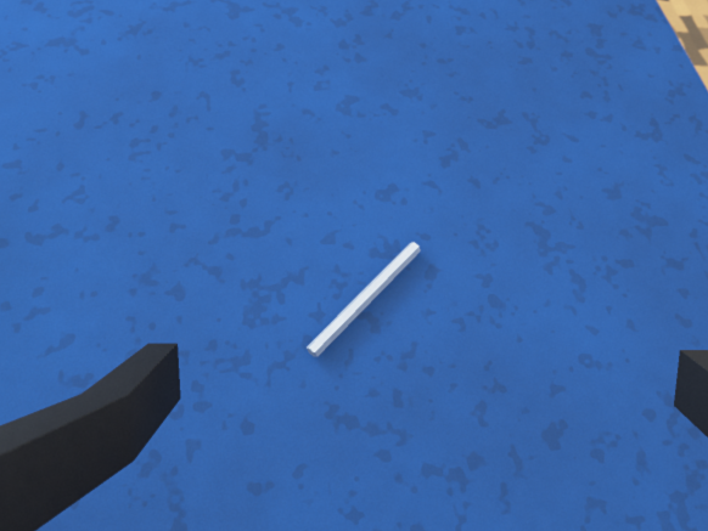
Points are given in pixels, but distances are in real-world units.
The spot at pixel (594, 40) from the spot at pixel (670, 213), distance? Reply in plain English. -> Approximately 112 mm.
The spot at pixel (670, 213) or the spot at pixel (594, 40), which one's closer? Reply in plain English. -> That would be the spot at pixel (670, 213).
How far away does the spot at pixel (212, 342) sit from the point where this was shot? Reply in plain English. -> 230 mm or so.
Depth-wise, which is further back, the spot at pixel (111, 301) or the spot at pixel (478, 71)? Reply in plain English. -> The spot at pixel (478, 71) is farther.
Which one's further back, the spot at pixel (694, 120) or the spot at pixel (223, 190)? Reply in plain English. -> The spot at pixel (694, 120).
